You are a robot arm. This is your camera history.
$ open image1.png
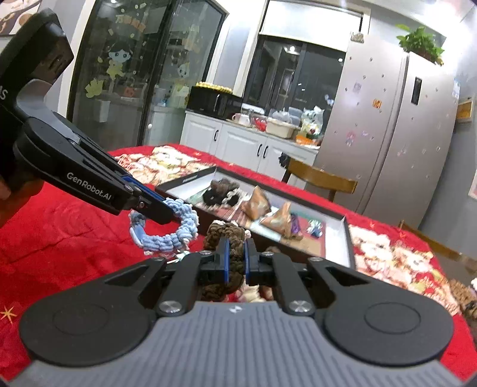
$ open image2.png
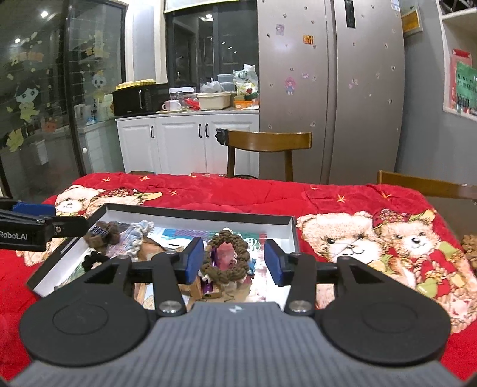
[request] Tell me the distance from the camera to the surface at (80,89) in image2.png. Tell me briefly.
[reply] It's roughly 1413 mm from the lens.
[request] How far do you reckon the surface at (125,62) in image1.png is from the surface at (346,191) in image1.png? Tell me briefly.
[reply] It's about 1803 mm.
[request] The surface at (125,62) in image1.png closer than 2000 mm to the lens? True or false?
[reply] true
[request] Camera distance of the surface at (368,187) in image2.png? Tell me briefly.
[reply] About 453 mm.
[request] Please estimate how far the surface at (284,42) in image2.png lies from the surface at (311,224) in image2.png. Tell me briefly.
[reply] roughly 1109 mm
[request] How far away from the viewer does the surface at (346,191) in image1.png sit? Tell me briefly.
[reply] Depth: 1065 mm.
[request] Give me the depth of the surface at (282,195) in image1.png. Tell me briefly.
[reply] Approximately 480 mm.
